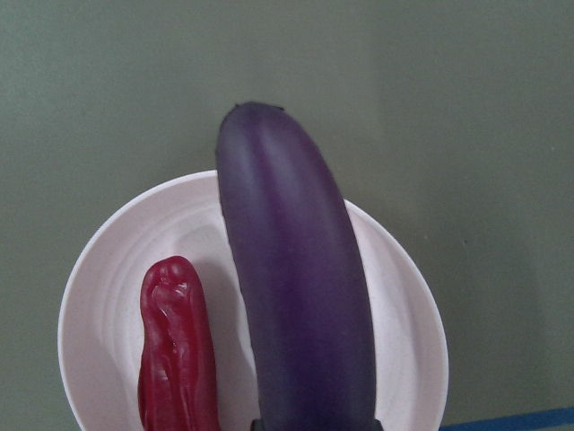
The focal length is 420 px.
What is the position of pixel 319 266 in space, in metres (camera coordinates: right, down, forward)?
(0.012, 0.018, 0.157)

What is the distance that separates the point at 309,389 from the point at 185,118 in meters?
0.154

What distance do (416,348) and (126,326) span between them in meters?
0.161

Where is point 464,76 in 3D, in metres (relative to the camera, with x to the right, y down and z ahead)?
(0.087, -0.069, 0.205)

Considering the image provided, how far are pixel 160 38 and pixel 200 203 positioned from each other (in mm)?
92

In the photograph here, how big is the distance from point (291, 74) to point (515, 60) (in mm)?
109

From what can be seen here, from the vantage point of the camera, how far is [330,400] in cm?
14.2

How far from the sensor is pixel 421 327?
0.668 feet

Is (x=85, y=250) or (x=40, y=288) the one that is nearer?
(x=85, y=250)

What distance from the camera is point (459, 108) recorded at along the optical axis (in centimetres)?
20.7

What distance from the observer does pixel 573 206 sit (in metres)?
0.206

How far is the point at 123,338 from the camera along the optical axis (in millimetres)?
241

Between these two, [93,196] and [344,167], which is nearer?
[344,167]

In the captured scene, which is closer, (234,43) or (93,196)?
(234,43)

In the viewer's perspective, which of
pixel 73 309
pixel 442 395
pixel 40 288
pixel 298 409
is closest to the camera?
pixel 298 409

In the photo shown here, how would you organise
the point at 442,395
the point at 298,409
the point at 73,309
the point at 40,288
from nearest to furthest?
the point at 298,409 → the point at 442,395 → the point at 73,309 → the point at 40,288

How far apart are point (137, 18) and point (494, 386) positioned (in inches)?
10.85

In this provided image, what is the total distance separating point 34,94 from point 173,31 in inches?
3.56

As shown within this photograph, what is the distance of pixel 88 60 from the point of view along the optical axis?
0.230m

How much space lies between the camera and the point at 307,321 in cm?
14.9

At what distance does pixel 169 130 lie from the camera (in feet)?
0.752

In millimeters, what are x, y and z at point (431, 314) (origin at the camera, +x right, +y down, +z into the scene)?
(68, 45, 195)

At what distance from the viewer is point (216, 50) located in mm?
220
